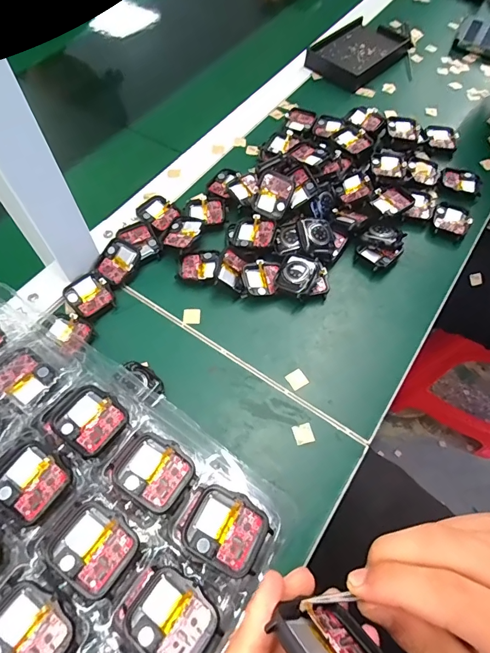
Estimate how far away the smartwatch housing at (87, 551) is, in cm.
22.3
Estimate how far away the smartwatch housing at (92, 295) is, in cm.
37.6
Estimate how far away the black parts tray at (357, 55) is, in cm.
58.1
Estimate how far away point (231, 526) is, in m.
0.22
